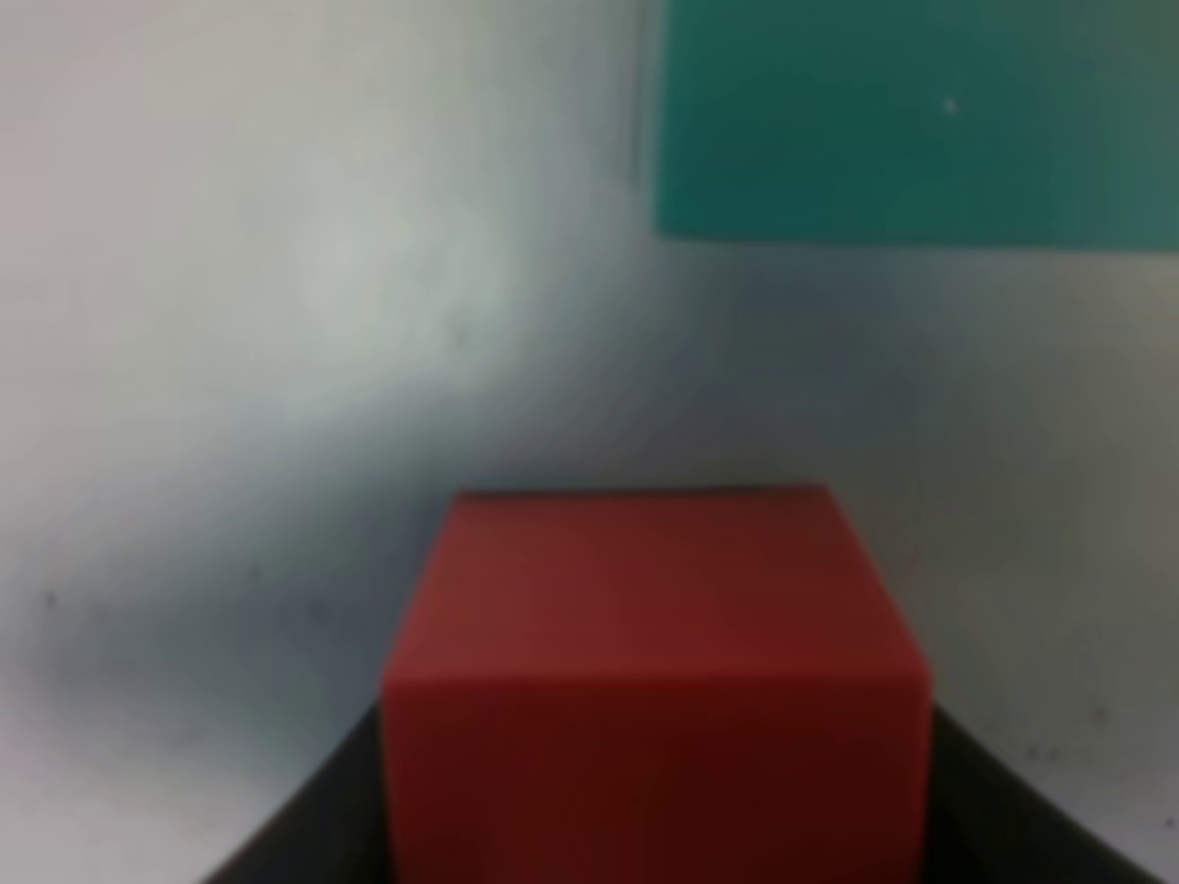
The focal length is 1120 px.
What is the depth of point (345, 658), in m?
0.135
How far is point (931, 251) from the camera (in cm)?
11.6
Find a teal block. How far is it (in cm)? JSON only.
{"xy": [916, 120], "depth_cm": 11.0}
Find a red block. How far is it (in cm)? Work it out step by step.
Location: (649, 682)
Endpoints: (384, 686), (929, 686)
Size in the image = 929 - 384 = 545 px
Actual size ≈ 4.6 cm
Depth = focal length * actual size / size in the image = 1120 * 4.6 / 545 = 9.5 cm
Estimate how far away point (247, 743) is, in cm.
10.1
